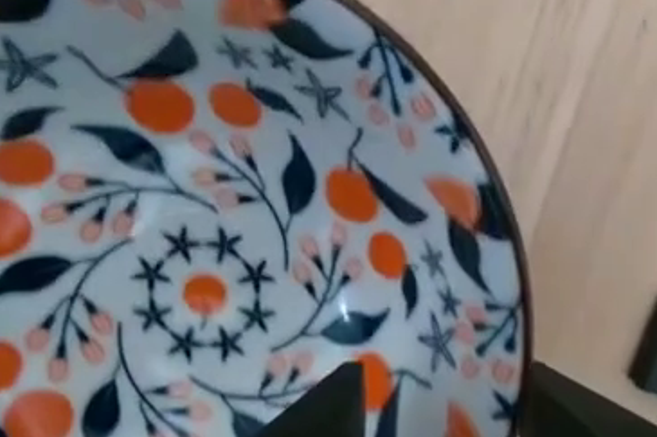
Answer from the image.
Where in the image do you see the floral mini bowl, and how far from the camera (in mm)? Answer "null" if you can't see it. column 153, row 249, 118 millimeters
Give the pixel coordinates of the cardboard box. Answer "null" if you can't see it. null
